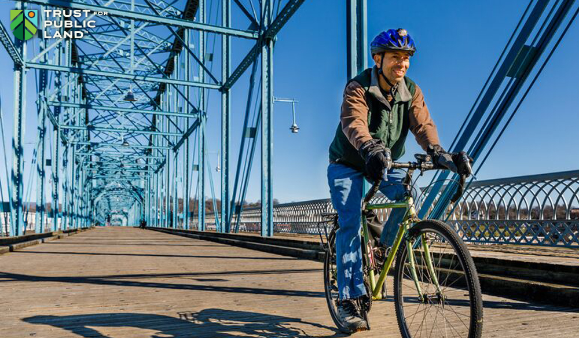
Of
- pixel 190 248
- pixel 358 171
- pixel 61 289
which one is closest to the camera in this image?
pixel 358 171

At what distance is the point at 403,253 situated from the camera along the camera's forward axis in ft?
7.63

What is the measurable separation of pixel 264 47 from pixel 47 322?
9760 mm

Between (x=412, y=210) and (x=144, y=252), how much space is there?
788 cm

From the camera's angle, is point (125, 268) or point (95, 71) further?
point (95, 71)

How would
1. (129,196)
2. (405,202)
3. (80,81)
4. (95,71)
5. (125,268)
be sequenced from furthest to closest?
(129,196) → (80,81) → (95,71) → (125,268) → (405,202)

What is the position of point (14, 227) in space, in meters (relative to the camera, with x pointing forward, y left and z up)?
(14.25, 7.94, -1.68)

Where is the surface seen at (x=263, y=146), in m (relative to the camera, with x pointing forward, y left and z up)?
(11.82, 0.63, 0.53)

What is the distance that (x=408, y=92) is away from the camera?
2.68 meters

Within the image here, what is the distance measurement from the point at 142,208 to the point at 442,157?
6417cm

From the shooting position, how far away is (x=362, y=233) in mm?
2715

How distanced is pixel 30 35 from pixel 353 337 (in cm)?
1619

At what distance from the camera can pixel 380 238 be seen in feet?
8.92

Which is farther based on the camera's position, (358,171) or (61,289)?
(61,289)

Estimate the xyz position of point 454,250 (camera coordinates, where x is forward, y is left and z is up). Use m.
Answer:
(1.97, -0.66, -0.33)

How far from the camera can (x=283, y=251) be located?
8.23 m

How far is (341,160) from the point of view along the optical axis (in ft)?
9.31

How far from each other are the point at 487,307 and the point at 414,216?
1490 mm

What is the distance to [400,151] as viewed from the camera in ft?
9.46

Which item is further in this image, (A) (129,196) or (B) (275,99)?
(A) (129,196)

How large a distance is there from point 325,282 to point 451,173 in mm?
2992

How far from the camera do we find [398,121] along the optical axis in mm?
2736

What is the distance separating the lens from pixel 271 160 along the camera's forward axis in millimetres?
11719
